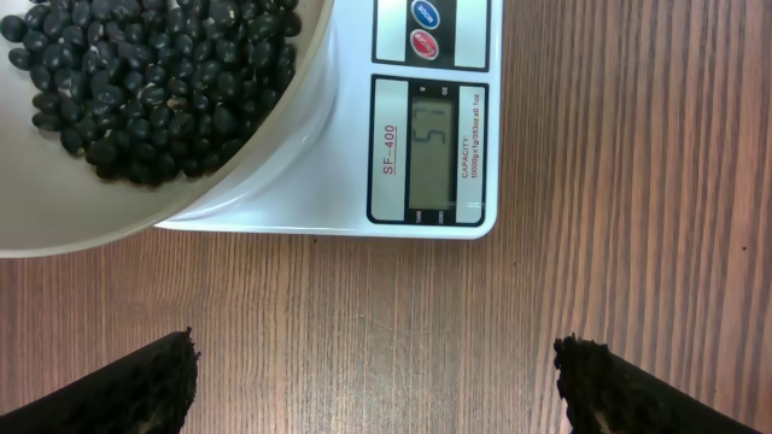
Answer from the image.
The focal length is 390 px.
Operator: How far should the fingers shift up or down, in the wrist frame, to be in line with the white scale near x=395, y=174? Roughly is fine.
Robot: Up: 1 centimeter
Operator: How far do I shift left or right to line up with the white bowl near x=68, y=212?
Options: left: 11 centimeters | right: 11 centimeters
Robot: left: 11 centimeters
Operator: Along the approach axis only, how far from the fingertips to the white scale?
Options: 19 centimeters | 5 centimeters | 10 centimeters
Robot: 10 centimeters
